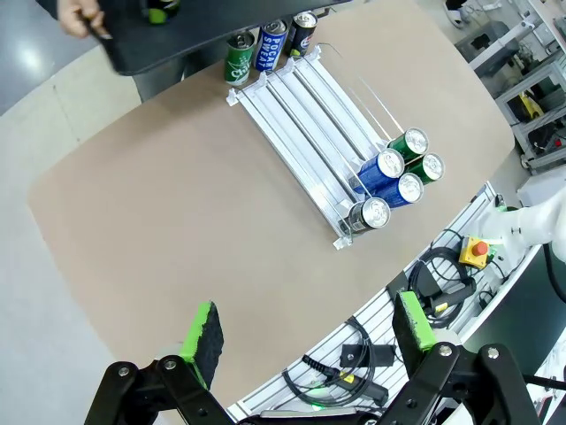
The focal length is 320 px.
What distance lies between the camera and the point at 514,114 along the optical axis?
1818 millimetres

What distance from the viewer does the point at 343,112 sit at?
66.5 centimetres

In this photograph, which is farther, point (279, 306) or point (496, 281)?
point (496, 281)

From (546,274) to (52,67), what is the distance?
8.455ft

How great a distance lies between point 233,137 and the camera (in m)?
0.615

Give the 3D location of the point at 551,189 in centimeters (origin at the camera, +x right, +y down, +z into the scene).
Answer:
(181.7, -18.0, 161.2)

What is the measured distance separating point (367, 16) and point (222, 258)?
0.728 meters

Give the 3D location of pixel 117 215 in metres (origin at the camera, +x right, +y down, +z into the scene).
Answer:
(-0.313, -0.002, 0.552)

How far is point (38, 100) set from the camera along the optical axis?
134.7 cm

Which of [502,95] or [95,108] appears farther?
[502,95]

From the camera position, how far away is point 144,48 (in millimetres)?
409

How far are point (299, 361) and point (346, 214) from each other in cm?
37.2

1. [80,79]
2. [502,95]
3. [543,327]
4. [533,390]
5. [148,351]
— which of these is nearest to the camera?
[148,351]

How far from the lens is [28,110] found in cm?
132.7

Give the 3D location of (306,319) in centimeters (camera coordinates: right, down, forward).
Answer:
(4.6, 19.8, 59.7)

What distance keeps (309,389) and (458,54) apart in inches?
40.95

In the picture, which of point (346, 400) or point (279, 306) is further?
point (346, 400)

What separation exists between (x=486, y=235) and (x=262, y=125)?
734 millimetres

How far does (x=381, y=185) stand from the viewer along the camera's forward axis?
0.549 meters

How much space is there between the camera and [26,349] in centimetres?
116.0

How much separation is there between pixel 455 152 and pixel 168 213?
69.0 cm

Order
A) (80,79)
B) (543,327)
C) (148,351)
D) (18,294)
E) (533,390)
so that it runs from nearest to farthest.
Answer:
(148,351)
(533,390)
(543,327)
(18,294)
(80,79)

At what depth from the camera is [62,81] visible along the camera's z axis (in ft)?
4.564
